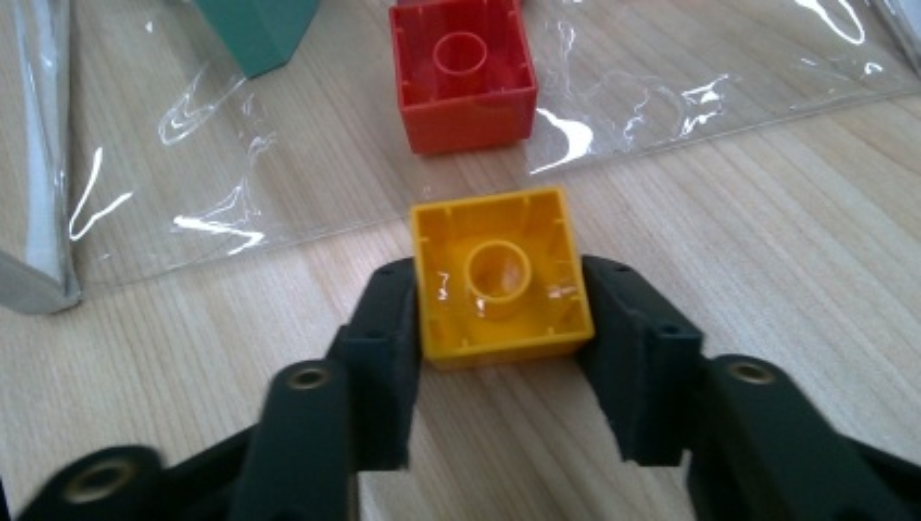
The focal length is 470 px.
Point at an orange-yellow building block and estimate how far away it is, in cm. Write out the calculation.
Location: (502, 300)
Endpoints: (419, 289), (580, 268)
Size in the image = √((580 - 419)² + (289 - 268)²) = 162 px
Real size ≈ 2.9 cm
Distance = focal length · real size / size in the image = 470 · 2.9 / 162 = 8.4 cm
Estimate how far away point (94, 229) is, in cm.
12.6
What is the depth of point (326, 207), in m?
0.124
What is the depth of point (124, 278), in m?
0.121
